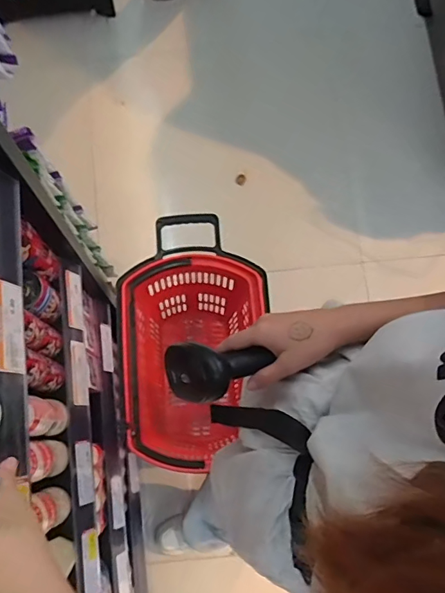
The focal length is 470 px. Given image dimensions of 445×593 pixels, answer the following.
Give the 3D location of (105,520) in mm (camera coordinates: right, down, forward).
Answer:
(-226, 433, 849)

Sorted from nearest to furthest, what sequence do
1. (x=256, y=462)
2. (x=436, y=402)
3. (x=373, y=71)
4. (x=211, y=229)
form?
(x=436, y=402) < (x=256, y=462) < (x=211, y=229) < (x=373, y=71)

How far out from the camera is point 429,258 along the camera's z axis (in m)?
1.44

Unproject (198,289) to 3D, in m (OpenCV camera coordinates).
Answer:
(-0.065, -0.012, 1.197)

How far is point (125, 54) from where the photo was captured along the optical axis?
174.0 cm

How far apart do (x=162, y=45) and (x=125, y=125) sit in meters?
0.26

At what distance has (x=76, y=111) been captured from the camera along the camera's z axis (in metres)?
1.53

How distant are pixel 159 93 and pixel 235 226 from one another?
56.8 cm

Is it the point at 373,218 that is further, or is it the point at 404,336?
the point at 373,218

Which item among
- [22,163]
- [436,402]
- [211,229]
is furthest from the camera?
[211,229]

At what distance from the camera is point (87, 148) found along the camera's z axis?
1588 mm

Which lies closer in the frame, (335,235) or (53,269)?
(53,269)

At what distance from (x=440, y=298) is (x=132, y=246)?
1.43 meters

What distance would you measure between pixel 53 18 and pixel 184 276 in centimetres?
108.4

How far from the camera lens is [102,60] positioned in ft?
5.51

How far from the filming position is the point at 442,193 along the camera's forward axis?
165.3cm

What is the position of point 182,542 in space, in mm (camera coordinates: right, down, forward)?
(-104, 634, 1139)

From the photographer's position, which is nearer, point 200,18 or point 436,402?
point 436,402

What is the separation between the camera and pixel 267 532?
0.41m

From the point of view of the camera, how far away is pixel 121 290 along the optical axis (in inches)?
41.27

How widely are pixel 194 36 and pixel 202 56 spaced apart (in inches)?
2.70

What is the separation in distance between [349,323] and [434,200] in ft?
4.54

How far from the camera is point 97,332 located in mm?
957
